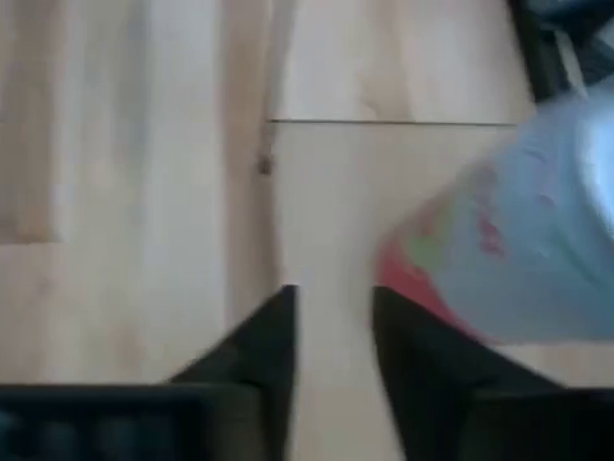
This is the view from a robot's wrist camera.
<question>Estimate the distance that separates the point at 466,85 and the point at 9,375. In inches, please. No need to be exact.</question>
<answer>13</answer>
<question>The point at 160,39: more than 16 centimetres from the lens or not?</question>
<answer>Yes.</answer>
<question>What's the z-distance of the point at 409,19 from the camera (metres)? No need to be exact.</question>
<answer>0.31</answer>
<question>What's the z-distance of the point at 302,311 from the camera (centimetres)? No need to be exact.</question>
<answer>19</answer>
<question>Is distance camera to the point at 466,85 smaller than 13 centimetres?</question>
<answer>No.</answer>
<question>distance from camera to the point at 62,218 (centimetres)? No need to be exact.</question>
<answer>23</answer>
